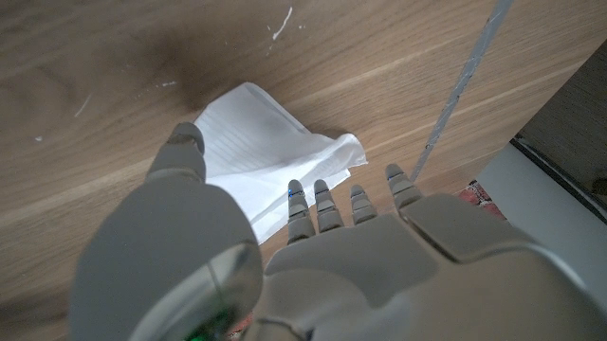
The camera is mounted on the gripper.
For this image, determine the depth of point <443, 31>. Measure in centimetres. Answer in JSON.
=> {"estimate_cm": 17.8}
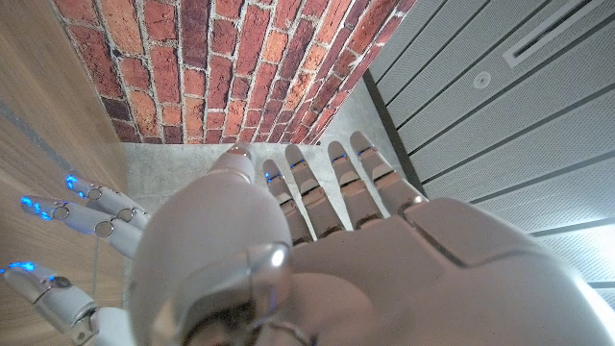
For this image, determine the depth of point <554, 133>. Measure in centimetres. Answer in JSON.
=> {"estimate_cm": 94.1}
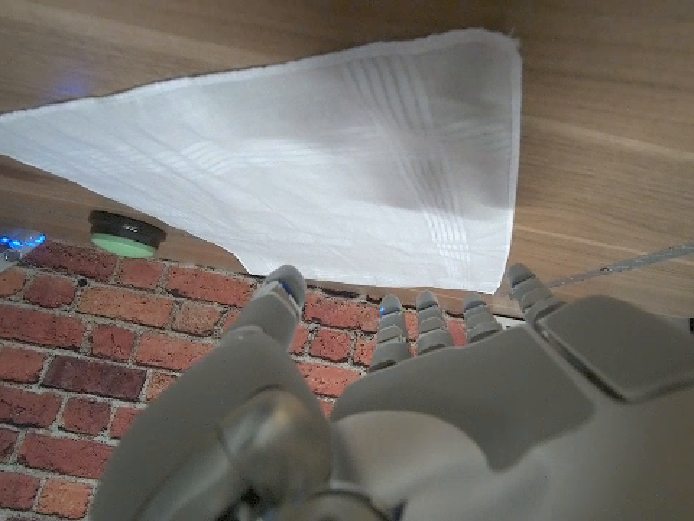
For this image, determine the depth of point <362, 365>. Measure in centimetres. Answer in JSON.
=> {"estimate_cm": 70.6}
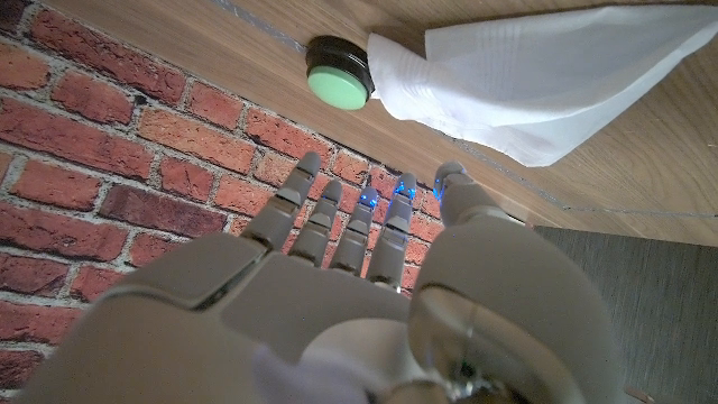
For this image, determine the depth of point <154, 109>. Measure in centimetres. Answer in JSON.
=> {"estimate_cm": 43.5}
